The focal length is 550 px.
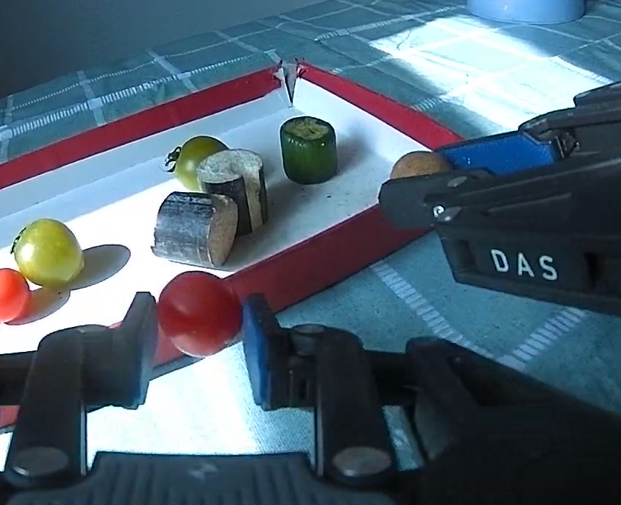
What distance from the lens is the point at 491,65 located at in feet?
1.41

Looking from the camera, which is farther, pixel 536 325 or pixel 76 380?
pixel 536 325

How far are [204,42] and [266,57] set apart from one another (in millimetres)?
138

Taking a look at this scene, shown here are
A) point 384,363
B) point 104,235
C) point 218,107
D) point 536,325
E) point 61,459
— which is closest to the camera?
point 61,459

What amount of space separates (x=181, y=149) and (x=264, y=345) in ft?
0.71

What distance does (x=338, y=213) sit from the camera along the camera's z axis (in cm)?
29.2

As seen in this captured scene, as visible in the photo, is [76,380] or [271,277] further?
[271,277]

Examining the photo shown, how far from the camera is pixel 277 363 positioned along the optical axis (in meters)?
0.11

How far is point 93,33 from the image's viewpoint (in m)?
1.05

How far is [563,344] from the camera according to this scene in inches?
7.56

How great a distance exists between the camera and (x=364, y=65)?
1.546 ft

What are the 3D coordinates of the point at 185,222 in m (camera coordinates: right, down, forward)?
(-0.057, -0.013, 0.246)

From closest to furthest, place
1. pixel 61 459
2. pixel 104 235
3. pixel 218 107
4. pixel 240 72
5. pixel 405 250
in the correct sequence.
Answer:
1. pixel 61 459
2. pixel 405 250
3. pixel 104 235
4. pixel 218 107
5. pixel 240 72

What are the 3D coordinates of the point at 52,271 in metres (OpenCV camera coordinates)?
(-0.123, 0.012, 0.244)

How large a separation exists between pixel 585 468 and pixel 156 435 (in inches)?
6.30

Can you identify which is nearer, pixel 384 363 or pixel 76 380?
pixel 76 380

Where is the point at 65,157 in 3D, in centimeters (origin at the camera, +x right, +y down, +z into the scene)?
(-15.9, -6.1, 33.0)

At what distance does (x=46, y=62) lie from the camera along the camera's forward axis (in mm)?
1057

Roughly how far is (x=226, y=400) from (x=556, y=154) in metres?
0.15

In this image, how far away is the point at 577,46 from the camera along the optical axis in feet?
1.51

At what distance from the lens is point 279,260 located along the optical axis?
0.21m

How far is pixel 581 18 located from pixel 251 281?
1.784ft

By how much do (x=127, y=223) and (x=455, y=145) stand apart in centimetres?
18.6
